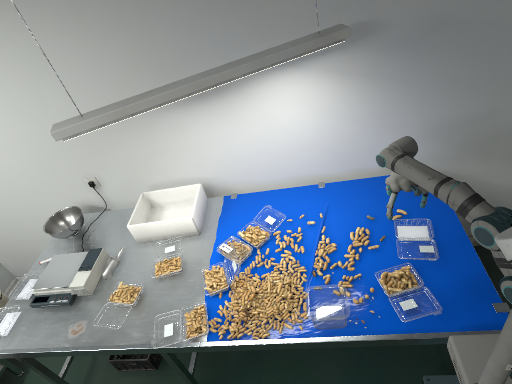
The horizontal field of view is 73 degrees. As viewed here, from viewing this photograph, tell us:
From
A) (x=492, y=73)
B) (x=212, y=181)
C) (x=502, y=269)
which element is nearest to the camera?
(x=502, y=269)

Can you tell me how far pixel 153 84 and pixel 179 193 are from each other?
2.304 ft

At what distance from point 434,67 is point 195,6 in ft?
3.927

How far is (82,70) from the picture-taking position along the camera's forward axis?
184.8 centimetres

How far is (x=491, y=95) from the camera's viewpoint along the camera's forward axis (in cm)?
177.7

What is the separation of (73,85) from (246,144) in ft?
3.335

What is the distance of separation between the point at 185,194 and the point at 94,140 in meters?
0.649

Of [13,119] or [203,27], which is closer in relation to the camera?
[203,27]

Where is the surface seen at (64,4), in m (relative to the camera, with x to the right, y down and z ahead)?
(-0.912, -0.893, 1.639)

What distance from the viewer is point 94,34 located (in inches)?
67.71

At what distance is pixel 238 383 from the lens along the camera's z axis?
213.7 centimetres

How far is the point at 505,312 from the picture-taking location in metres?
1.335

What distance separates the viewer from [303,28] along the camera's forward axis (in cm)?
163.2

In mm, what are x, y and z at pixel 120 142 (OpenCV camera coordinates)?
(-841, -307, 2137)

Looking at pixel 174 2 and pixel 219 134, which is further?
pixel 219 134

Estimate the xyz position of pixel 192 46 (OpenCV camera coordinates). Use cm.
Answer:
(-31.8, -72.9, 172.4)

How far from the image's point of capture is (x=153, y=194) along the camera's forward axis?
2255 mm

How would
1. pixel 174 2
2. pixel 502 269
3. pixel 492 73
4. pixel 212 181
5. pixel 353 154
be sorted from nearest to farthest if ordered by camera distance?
pixel 502 269 < pixel 174 2 < pixel 492 73 < pixel 353 154 < pixel 212 181

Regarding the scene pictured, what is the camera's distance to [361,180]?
6.877 ft

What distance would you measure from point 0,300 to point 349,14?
3.140m

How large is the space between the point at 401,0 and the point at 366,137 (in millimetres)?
707

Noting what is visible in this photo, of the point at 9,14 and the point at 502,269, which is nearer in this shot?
the point at 502,269

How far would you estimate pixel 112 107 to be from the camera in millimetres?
1238
